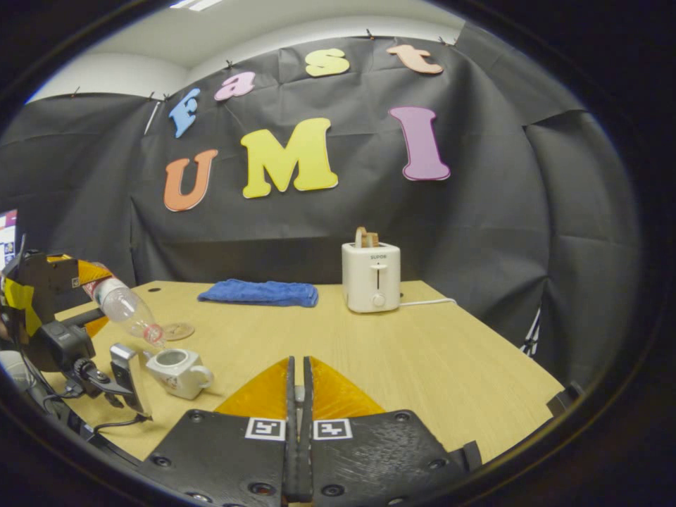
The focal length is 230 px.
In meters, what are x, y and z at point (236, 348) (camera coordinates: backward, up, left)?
(-0.330, -0.192, 0.172)

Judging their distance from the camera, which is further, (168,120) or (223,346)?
(168,120)

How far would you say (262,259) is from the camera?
75.8cm

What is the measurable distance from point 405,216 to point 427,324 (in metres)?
0.387

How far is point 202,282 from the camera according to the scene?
796mm

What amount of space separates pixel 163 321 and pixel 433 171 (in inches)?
34.70

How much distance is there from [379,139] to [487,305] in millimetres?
714

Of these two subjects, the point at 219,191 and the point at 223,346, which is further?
the point at 219,191

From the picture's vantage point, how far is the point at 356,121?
65.2 cm

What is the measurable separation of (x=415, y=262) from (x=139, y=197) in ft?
4.394

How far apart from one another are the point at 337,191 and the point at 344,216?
0.309ft

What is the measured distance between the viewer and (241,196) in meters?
0.766

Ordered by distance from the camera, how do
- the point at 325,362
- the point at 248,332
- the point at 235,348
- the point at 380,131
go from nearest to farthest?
the point at 325,362, the point at 235,348, the point at 248,332, the point at 380,131

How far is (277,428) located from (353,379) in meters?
0.239

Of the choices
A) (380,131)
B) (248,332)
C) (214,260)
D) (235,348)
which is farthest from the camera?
(214,260)

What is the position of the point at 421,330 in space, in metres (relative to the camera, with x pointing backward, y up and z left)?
(-0.395, -0.168, -0.169)

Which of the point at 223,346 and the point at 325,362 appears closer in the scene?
the point at 325,362

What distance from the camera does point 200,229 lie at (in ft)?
2.553

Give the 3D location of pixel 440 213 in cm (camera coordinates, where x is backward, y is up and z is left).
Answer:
(-64.1, 14.0, -32.4)

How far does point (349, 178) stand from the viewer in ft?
2.241

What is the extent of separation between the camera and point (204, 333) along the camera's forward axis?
374 millimetres

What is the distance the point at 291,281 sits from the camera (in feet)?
2.494

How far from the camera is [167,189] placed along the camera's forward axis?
31.80 inches
